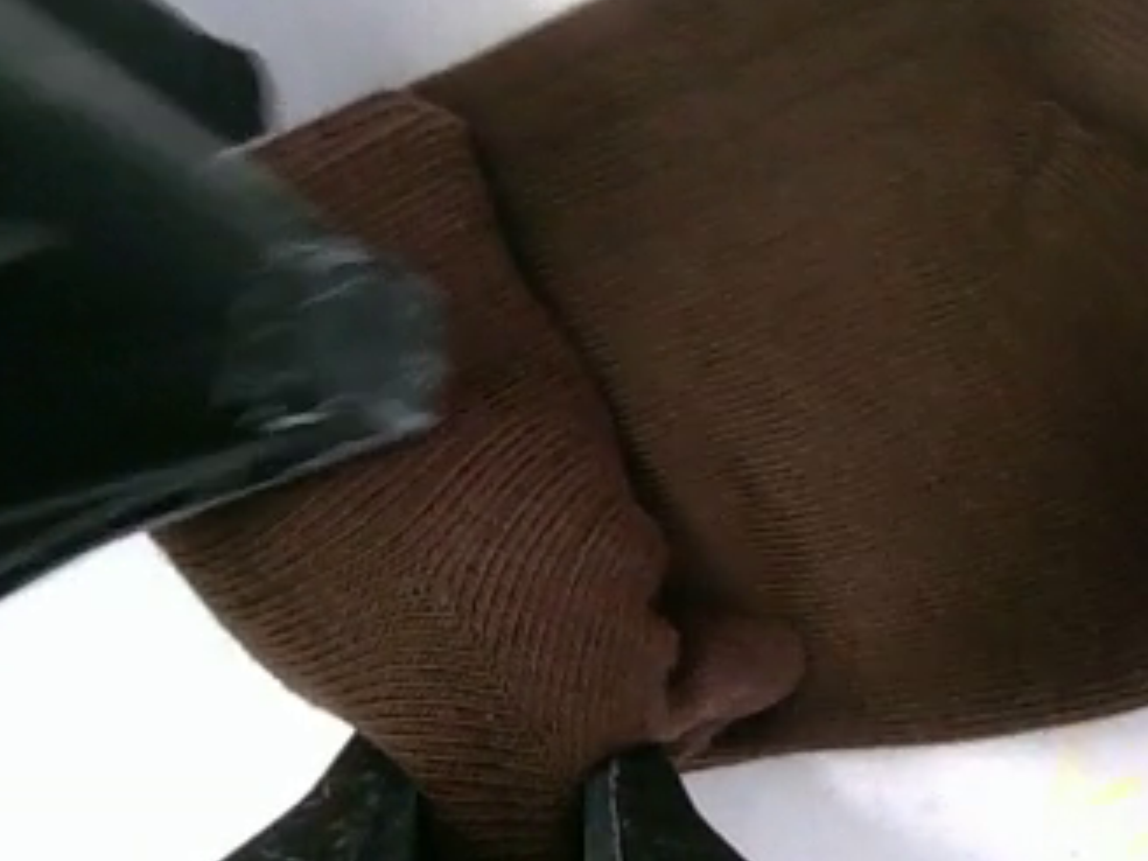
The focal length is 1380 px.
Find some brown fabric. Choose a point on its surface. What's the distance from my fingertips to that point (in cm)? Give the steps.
Where the fingertips would meet: at (518, 717), depth ≈ 14.9 cm
Brown fabric: at (971, 274), depth ≈ 12.4 cm
Forward = object depth − fingertip depth = 12.4 − 14.9 = -2.5 cm
Right of the fingertips ≈ 4.2 cm
Down from the fingertips ≈ -4.3 cm
Distance = √(forward² + right² + down²) = √((-2.5)² + 4.2² + (-4.3)²) = 6.5 cm
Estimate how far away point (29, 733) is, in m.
0.188
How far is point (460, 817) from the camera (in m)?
0.115
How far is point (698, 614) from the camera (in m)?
0.136
